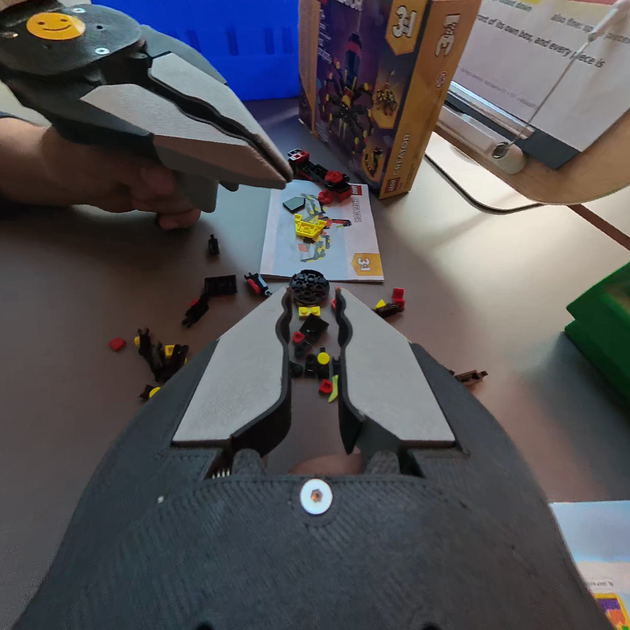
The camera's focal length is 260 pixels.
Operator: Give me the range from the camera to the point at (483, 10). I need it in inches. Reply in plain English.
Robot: Roughly 8.7 inches.
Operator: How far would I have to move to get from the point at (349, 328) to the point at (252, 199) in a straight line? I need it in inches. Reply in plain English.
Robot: They're about 8.8 inches apart.
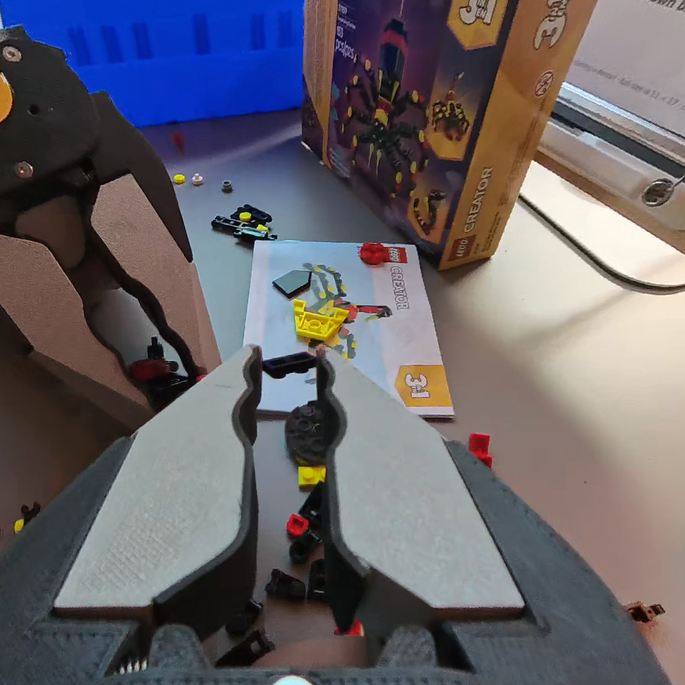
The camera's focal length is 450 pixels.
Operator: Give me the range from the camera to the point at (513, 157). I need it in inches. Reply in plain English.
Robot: Roughly 10.3 inches.
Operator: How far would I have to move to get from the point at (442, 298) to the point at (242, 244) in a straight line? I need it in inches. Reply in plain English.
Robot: They're about 5.2 inches apart.
